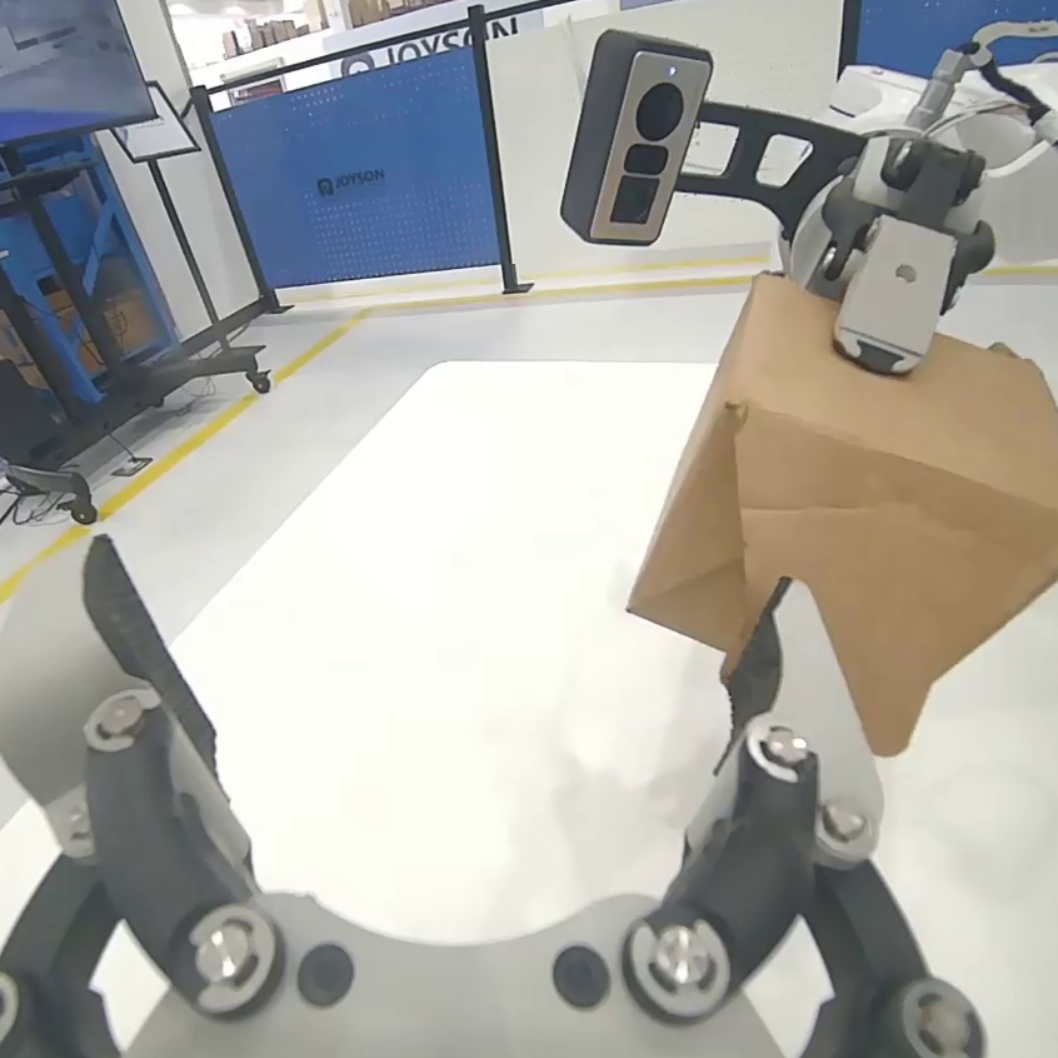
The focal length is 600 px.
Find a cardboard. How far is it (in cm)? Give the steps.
Pixel: (928, 500)
Edges: (688, 443), (1038, 593)
Apparent size = sqrt((1038 - 688)**2 + (593 - 443)**2) = 381 px
True size ~ 8.4 cm
Depth = focal length * true size / apparent size = 600 * 8.4 / 381 = 13.2 cm
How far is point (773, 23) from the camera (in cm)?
210.9
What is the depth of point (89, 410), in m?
2.27
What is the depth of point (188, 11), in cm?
345.9
